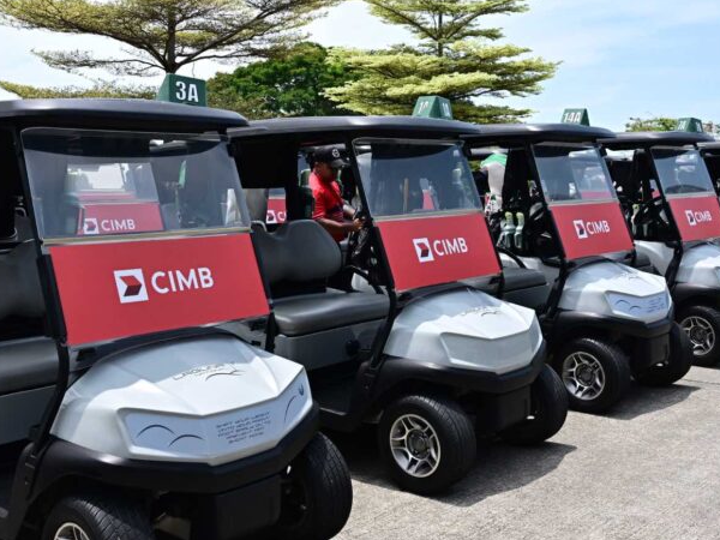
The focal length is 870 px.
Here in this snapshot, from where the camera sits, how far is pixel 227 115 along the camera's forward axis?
375 centimetres

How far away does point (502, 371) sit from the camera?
464 centimetres

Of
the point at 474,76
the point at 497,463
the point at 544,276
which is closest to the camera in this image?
the point at 497,463

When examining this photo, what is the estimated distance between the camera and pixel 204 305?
12.0 feet

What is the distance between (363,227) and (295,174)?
2.93ft

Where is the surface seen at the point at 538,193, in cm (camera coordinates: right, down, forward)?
(138, -59, 678)

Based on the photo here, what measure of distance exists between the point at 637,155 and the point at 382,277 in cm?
417

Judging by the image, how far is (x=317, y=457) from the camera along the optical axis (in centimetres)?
365

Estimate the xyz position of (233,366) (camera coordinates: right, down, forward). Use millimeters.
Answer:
(-500, 381, 3407)

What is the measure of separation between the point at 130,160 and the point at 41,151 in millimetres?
383

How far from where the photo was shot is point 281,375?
11.5 feet

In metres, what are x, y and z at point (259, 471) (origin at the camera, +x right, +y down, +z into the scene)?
(-0.37, 0.74, 3.17)

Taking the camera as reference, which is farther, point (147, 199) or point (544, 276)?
point (544, 276)

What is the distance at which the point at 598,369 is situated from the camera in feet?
20.2

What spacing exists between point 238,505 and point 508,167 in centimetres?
459

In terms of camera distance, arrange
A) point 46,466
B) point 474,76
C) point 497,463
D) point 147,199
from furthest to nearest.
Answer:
point 474,76 → point 497,463 → point 147,199 → point 46,466

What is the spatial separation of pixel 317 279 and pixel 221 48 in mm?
19009

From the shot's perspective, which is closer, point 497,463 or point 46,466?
point 46,466

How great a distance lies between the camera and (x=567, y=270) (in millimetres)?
6465

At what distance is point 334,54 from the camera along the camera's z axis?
93.0 ft

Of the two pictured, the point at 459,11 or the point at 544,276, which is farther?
the point at 459,11

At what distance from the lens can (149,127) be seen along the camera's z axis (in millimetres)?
3575

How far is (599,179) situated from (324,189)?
226 centimetres
